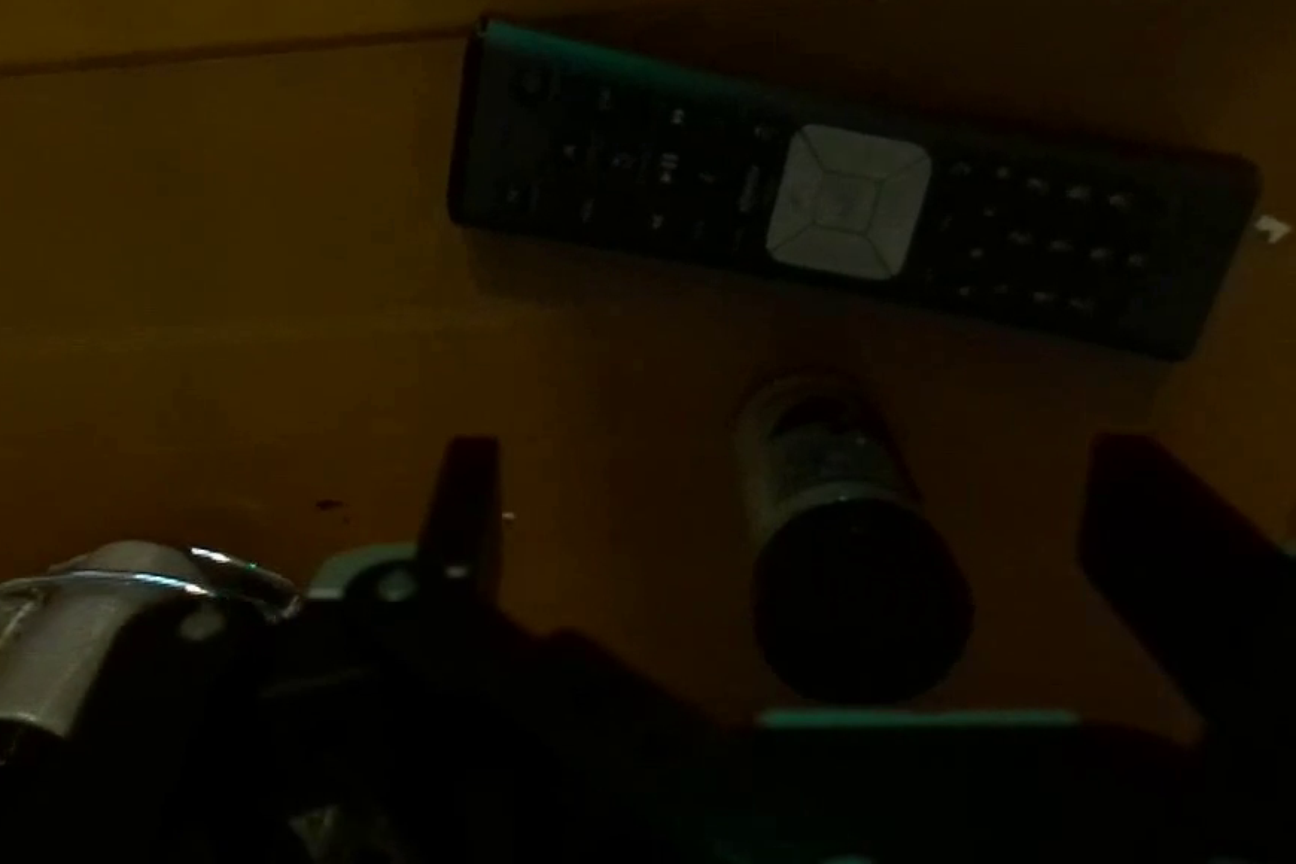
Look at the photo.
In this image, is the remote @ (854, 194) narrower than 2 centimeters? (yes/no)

no

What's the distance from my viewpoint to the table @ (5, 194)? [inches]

11.9 inches

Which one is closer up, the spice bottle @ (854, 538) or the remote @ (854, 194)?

the spice bottle

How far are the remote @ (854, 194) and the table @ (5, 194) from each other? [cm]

22.9 centimeters

